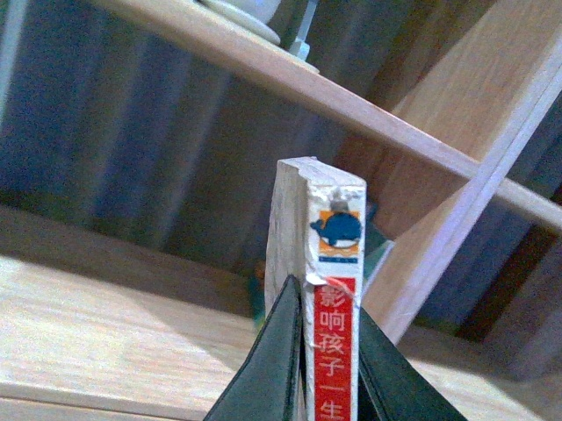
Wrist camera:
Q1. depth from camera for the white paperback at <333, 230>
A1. Around 7 cm.

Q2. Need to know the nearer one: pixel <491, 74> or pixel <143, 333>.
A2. Pixel <491, 74>.

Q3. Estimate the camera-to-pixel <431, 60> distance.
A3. Around 43 cm.

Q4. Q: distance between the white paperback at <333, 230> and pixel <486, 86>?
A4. Around 35 cm.

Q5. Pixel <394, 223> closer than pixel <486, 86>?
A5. No.

